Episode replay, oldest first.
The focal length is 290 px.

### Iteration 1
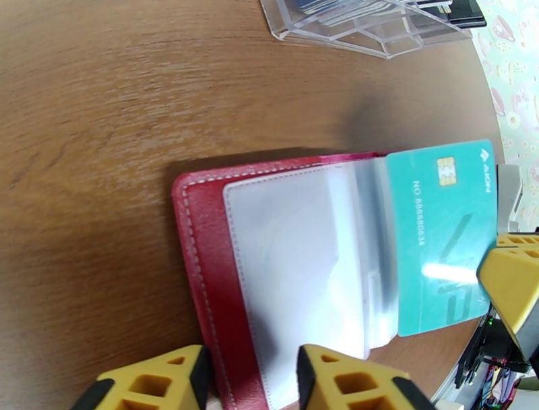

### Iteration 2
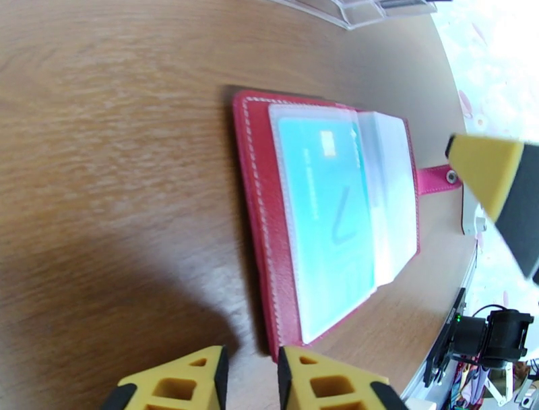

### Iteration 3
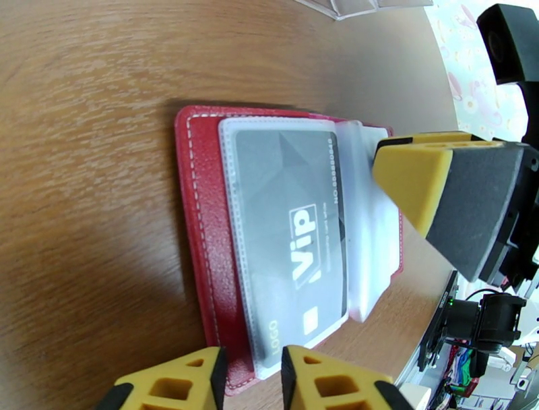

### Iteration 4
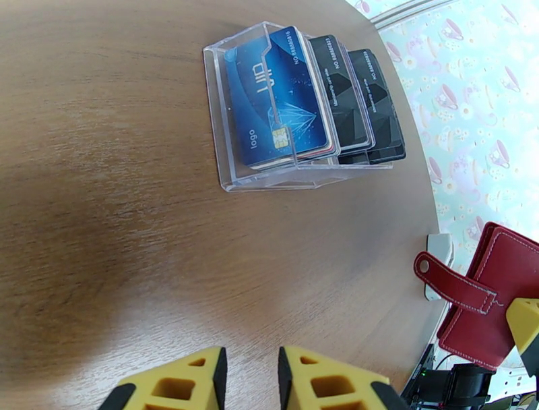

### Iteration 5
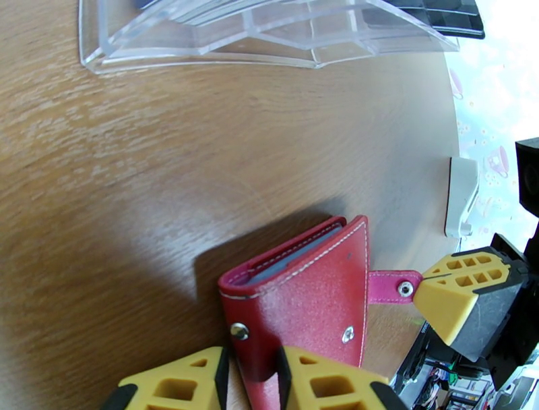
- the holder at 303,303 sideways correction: 14 millimetres right
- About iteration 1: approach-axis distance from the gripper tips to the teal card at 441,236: 24 millimetres
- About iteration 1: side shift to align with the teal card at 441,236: 74 millimetres right
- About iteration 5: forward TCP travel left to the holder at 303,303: 10 millimetres
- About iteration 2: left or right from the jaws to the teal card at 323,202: right
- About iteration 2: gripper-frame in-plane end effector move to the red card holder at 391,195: 76 millimetres right, 24 millimetres up
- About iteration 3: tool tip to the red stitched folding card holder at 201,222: 50 millimetres
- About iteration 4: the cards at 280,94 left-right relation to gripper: right
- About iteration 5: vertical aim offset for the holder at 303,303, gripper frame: 14 millimetres up
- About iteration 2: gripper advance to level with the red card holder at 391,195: 80 millimetres
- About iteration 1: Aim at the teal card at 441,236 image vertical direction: up
